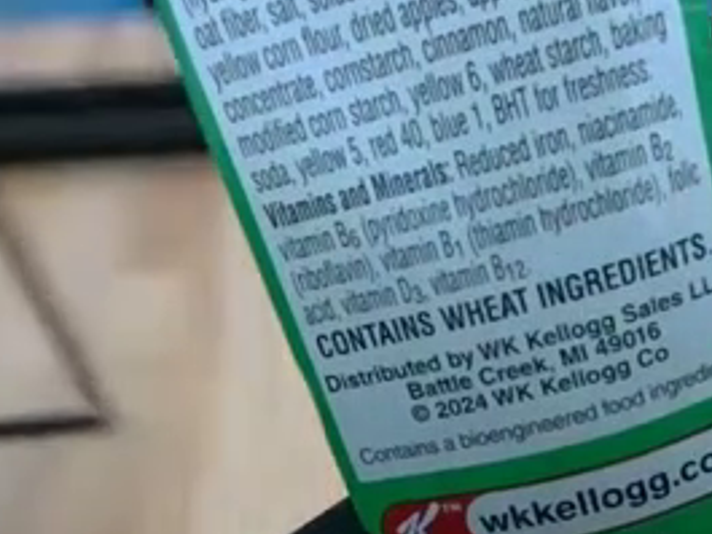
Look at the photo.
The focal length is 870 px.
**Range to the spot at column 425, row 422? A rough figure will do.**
~8 centimeters

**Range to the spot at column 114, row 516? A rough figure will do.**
~39 centimeters

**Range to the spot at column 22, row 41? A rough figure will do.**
~72 centimeters

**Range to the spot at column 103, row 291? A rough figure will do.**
~50 centimeters

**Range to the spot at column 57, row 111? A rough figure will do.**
~63 centimeters

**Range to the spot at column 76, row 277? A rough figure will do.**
~51 centimeters

